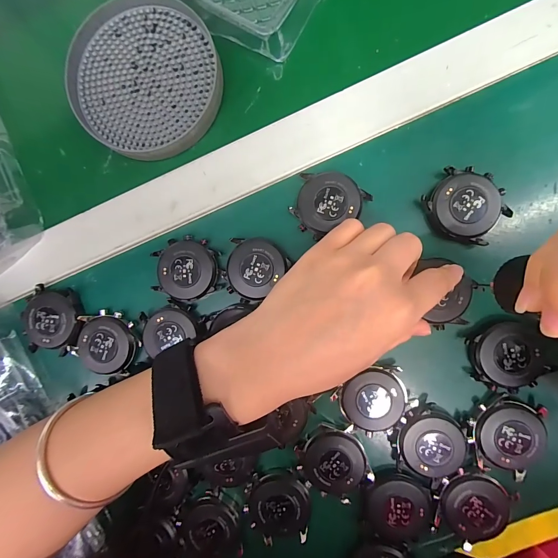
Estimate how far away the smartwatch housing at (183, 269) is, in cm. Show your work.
Endpoints: (152, 286), (224, 285)
True size ≈ 5.3 cm
Apparent size = √((224 - 152)² + (286 - 285)²) = 72 px
Focal length ≈ 310 px
Distance from the camera = focal length × true size / apparent size = 310 × 5.3 / 72 = 22.8 cm
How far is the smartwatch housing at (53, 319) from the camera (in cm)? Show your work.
Endpoints: (62, 289), (62, 354)
True size ≈ 5.1 cm
Apparent size = 354 - 289 = 65 px
Distance from the camera = focal length × true size / apparent size = 310 × 5.1 / 65 = 24.3 cm
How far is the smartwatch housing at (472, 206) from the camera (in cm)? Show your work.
Endpoints: (428, 193), (487, 245)
True size ≈ 5.4 cm
Apparent size = √((487 - 428)² + (245 - 193)²) = 79 px
Distance from the camera = focal length × true size / apparent size = 310 × 5.4 / 79 = 21.2 cm
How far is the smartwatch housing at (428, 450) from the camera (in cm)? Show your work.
Endpoints: (432, 411), (432, 481)
True size ≈ 4.8 cm
Apparent size = 481 - 411 = 70 px
Distance from the camera = focal length × true size / apparent size = 310 × 4.8 / 70 = 21.3 cm
